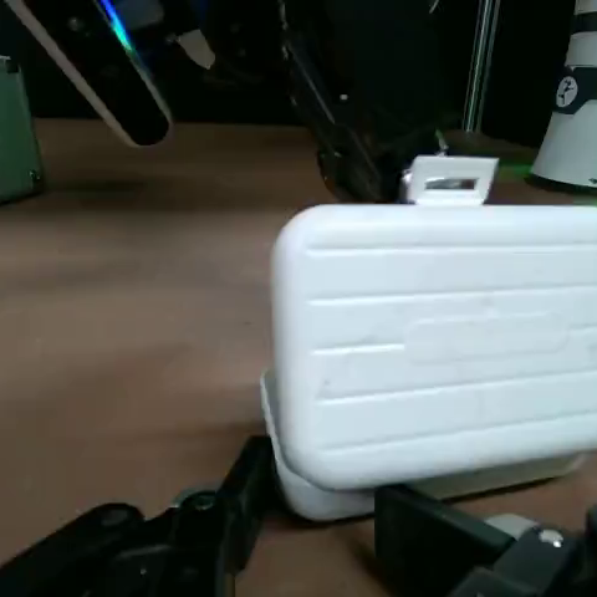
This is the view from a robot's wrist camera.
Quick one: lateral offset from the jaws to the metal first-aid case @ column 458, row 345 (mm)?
32 millimeters to the right.
